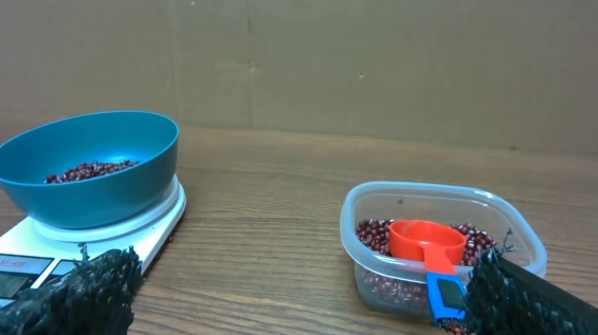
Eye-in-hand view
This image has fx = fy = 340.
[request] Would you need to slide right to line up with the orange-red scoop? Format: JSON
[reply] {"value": true}
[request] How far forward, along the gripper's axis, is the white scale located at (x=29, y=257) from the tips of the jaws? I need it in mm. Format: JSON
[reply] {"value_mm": 167}
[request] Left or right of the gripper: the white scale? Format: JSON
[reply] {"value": "left"}
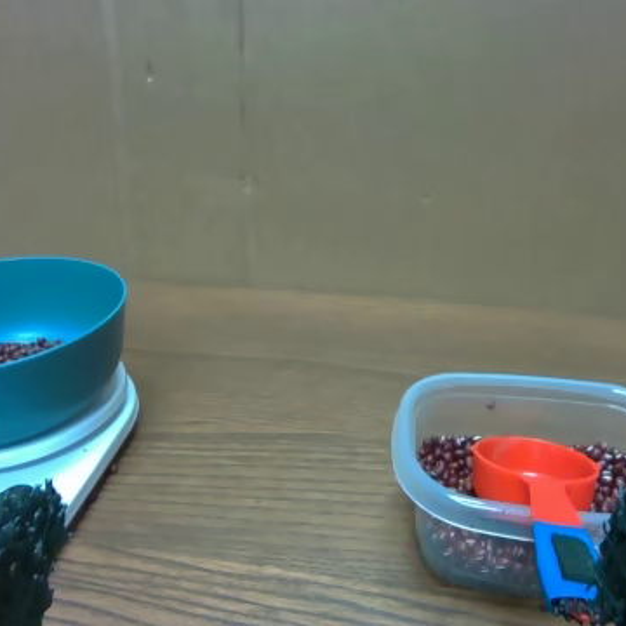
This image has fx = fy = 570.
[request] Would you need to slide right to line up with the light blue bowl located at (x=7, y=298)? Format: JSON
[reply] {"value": false}
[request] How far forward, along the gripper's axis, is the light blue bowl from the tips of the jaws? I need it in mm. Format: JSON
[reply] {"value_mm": 313}
